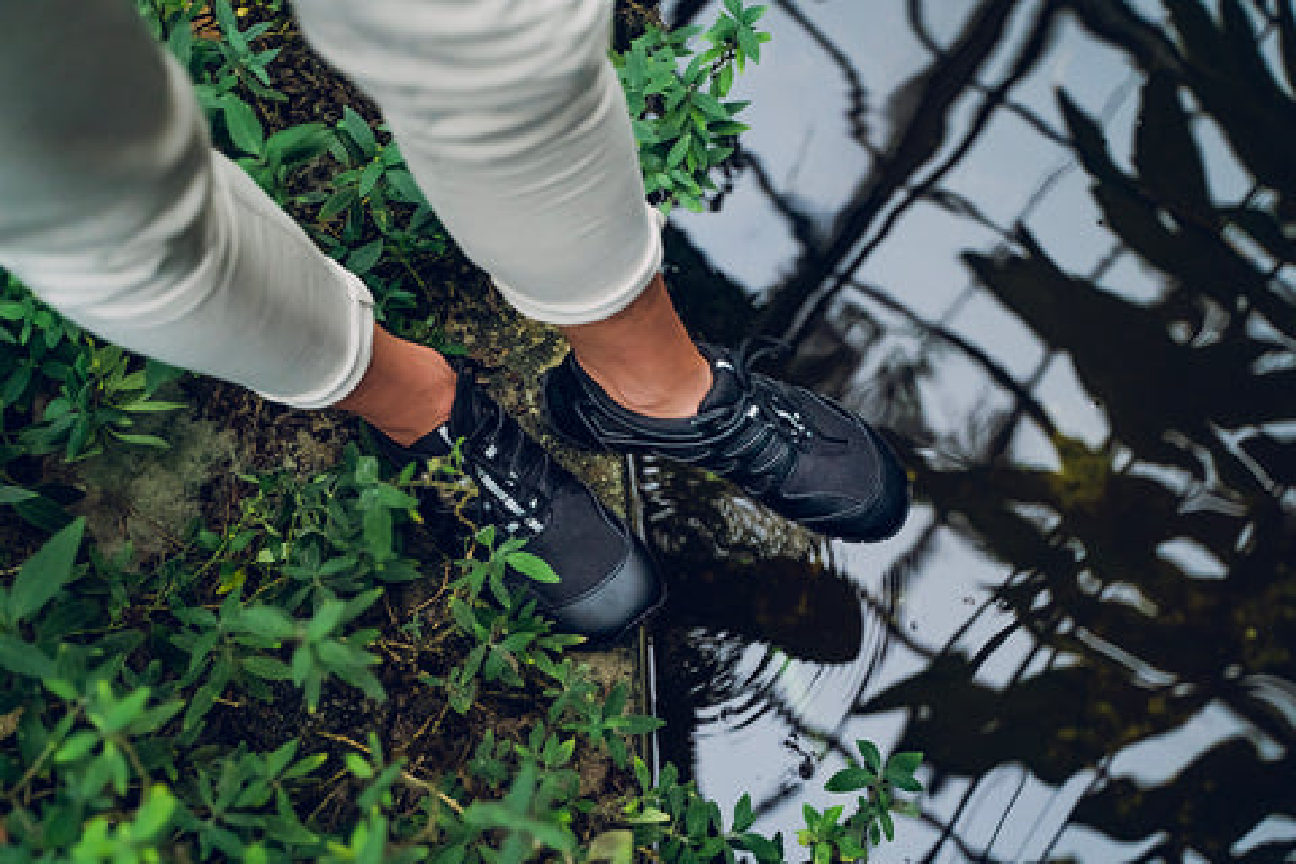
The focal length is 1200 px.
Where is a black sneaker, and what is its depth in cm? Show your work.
Pixel: (754, 444)
Opposite edges: (546, 384), (908, 490)
Size in pixels = sqrt((908 - 546)^2 + (490 - 384)^2) = 377 px
True size ≈ 28.7 cm
Depth = focal length * true size / size in pixels = 1200 * 28.7 / 377 = 91.4 cm
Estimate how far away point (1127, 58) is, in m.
1.025
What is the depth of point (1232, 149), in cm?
100.6
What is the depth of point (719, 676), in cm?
93.5
